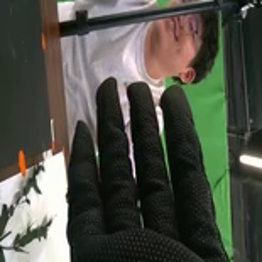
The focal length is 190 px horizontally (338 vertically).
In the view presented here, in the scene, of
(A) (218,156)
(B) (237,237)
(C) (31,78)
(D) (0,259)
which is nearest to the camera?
(D) (0,259)

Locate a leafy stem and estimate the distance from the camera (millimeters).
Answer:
[16, 240], 223 millimeters

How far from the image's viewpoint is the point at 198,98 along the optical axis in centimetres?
119.5

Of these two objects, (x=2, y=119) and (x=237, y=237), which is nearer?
(x=2, y=119)

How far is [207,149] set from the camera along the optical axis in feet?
3.866

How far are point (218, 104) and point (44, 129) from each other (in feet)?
3.705

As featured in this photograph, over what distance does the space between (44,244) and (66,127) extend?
0.662 ft

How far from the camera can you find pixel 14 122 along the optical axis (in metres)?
0.241

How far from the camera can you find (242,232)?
1.771m

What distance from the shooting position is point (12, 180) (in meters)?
0.228

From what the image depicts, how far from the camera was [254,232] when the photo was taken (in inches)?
65.39

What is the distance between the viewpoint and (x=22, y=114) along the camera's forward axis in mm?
263

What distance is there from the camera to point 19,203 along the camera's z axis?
0.776ft

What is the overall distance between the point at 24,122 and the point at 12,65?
4.3 cm

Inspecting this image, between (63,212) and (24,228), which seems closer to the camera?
(24,228)

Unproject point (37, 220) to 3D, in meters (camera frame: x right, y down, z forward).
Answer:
(-0.131, 0.072, 0.277)

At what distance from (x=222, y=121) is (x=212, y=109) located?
79 millimetres

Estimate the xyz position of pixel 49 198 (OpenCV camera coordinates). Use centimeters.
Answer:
(-13.4, 6.4, 32.5)
